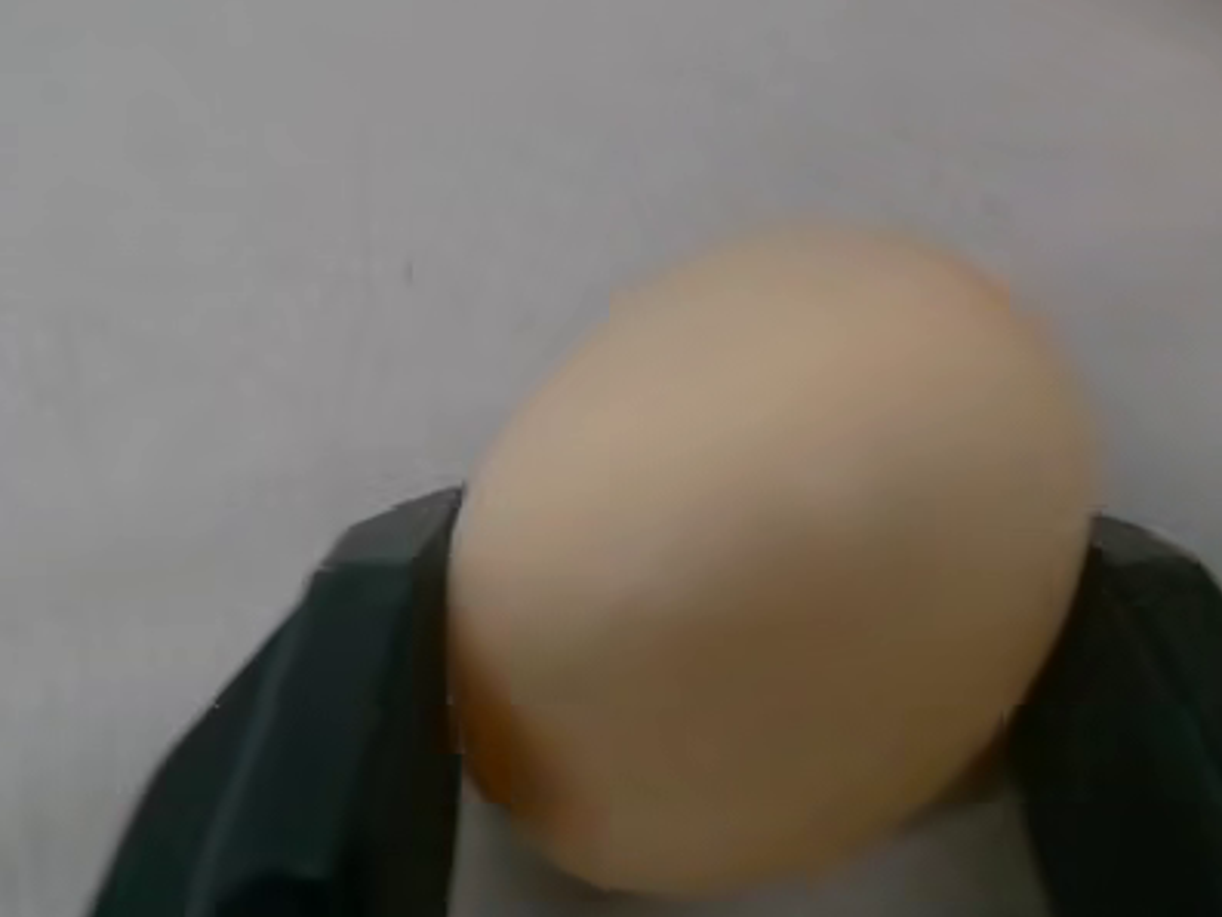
the egg est. width	5.0 centimeters
